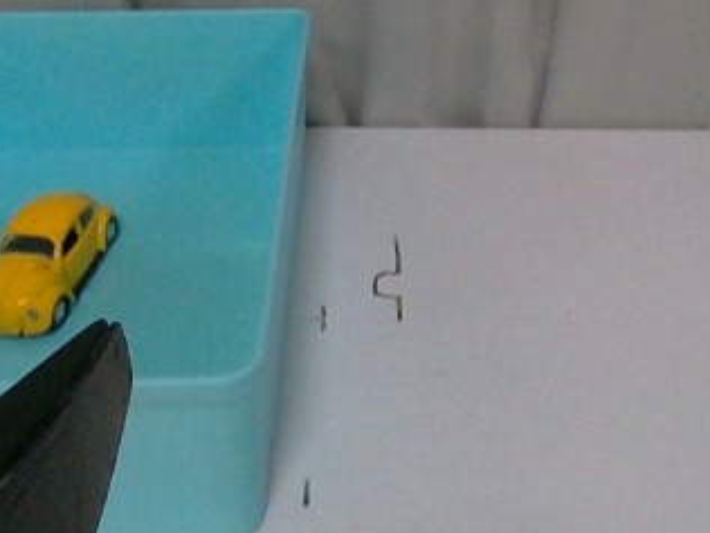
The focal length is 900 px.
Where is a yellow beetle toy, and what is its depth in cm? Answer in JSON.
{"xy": [43, 262], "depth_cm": 44.6}
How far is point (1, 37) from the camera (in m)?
0.549
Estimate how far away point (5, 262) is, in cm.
44.6
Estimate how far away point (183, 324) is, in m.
0.462
